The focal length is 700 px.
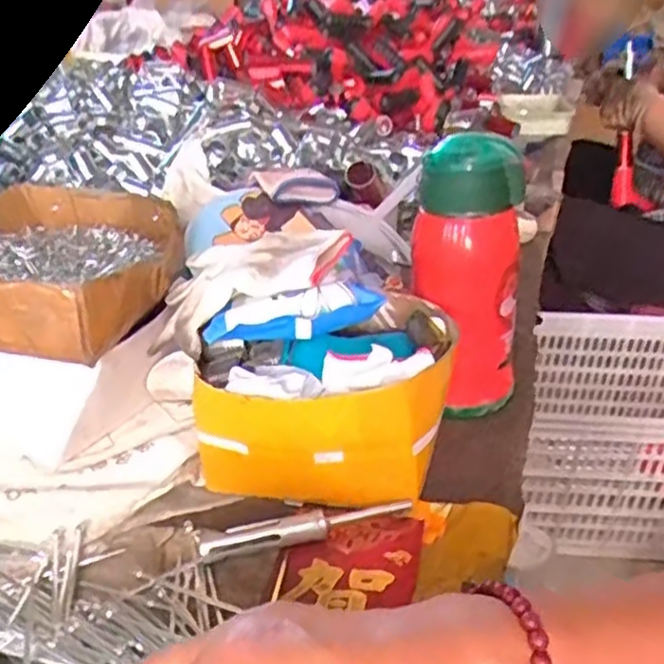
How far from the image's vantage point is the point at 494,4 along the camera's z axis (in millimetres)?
2185

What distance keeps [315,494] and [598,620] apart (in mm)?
205

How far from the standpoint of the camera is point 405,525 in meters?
0.446

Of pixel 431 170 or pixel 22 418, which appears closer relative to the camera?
pixel 431 170

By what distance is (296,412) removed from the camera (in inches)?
16.69

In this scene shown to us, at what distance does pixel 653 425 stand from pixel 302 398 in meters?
0.807

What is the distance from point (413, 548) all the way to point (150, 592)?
6.38 inches

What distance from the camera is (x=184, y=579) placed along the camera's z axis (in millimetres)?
408

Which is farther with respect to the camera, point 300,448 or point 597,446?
point 597,446

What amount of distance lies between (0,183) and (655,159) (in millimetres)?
1053

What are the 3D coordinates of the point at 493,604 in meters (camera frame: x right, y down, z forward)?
(0.071, 0.120, 0.301)

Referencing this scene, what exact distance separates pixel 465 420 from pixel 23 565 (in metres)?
0.342

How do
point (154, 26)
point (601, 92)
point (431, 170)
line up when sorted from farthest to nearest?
point (154, 26) > point (601, 92) > point (431, 170)

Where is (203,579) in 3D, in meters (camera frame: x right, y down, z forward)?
(-0.078, 0.150, 0.412)

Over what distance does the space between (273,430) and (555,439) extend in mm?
780

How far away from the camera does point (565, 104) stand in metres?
1.336

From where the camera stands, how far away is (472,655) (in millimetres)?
273

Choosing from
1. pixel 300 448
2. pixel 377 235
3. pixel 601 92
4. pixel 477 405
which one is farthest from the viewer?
pixel 601 92

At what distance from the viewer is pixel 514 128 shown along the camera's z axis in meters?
1.311

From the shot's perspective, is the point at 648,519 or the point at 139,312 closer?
the point at 139,312

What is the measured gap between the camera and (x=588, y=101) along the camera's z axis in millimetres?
1269

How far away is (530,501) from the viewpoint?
3.848 feet

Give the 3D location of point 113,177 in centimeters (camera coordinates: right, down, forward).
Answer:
(-25.8, -18.1, 83.1)
